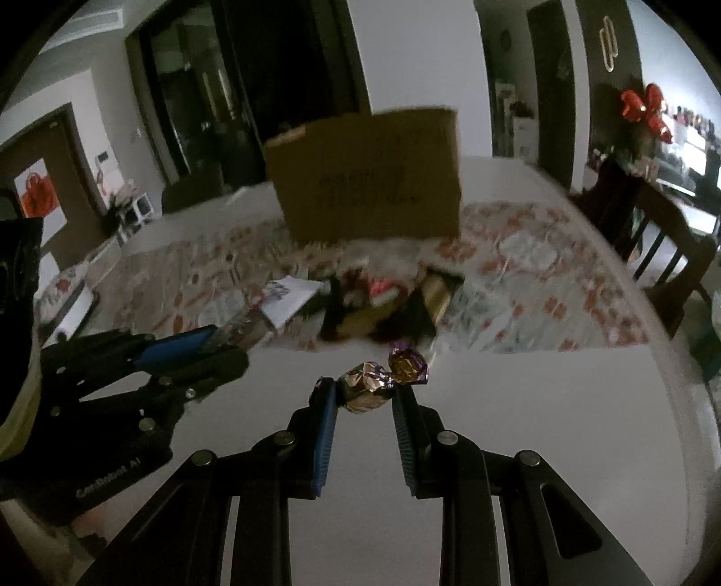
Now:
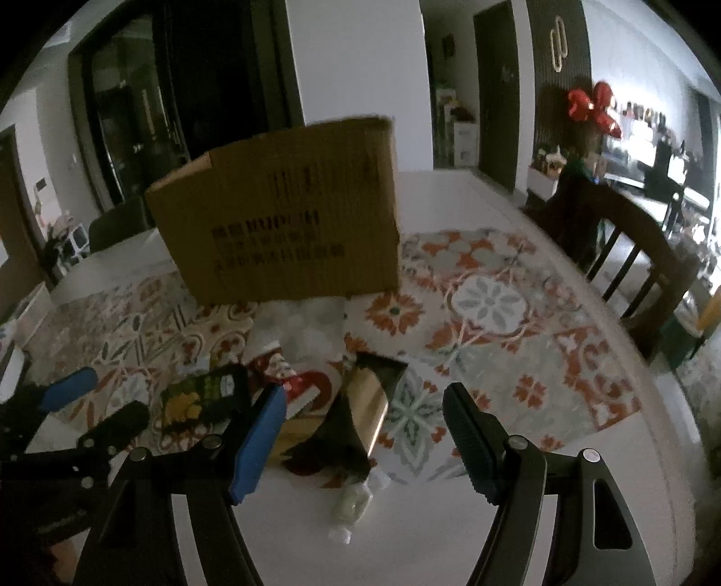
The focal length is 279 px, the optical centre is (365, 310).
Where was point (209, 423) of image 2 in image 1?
[306, 314]
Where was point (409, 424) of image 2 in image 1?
[465, 315]
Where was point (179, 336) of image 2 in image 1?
[275, 263]
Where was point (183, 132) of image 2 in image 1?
[251, 111]
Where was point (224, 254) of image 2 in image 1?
[326, 198]
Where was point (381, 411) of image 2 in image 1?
[445, 302]
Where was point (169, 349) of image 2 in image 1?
[266, 271]
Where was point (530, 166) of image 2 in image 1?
[585, 165]
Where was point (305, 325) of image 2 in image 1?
[387, 254]
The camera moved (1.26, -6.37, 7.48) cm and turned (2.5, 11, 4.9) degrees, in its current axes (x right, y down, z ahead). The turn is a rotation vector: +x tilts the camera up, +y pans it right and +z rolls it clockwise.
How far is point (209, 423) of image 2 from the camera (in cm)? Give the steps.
In image 1: (306, 314)
Lens distortion: too large to triangulate
Depth by eye: about 17.6 cm
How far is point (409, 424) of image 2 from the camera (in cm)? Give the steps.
In image 1: (465, 315)
Lens distortion: too large to triangulate
Depth by eye: about 16.7 cm
